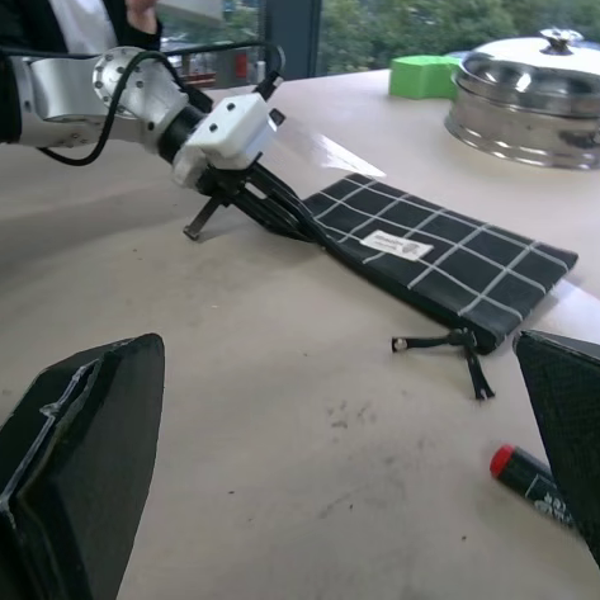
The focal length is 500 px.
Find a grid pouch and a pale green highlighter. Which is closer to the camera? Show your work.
Grid pouch: at (473, 275), depth ~ 32.9 cm
Pale green highlighter: at (423, 76), depth ~ 67.7 cm
Comparison: 32.9 < 67.7
Answer: grid pouch
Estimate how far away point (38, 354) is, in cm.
28.4
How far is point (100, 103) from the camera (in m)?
0.34
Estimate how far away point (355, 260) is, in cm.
34.6
